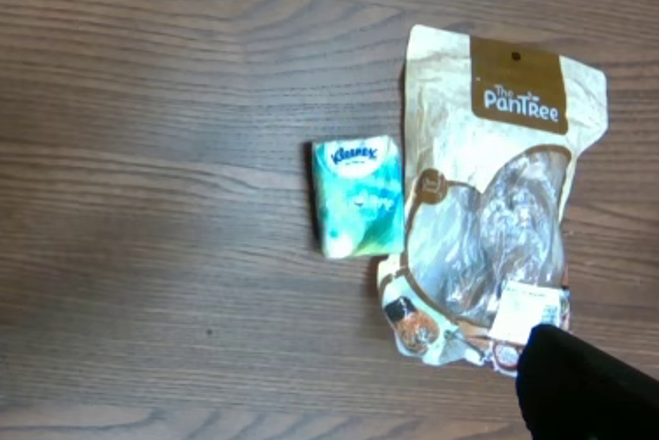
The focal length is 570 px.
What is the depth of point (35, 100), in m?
0.365
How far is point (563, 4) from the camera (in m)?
0.421
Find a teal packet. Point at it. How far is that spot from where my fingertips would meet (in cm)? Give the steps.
Where the fingertips would meet: at (245, 346), depth ≈ 9.5 cm
Teal packet: at (358, 163), depth ≈ 36.1 cm
Ahead = object depth - fingertip depth = 36.1 - 9.5 = 26.6 cm
Right of the fingertips ≈ 6.9 cm
Down from the fingertips ≈ -2.2 cm
Total distance = sqrt(ahead^2 + right^2 + down^2) = sqrt(26.6^2 + 6.9^2 + (-2.2)^2) = 27.6 cm
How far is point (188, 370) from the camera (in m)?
0.374
